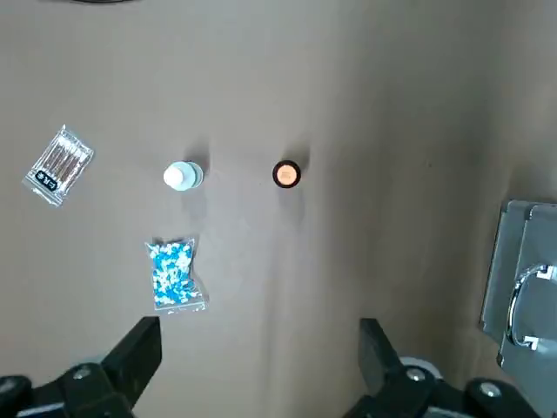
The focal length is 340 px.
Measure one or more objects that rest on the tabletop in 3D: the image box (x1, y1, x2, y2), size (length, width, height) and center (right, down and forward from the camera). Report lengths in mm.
white bottle: [164, 161, 204, 192], [45, 37, 102], [-149, -55, 551] mm

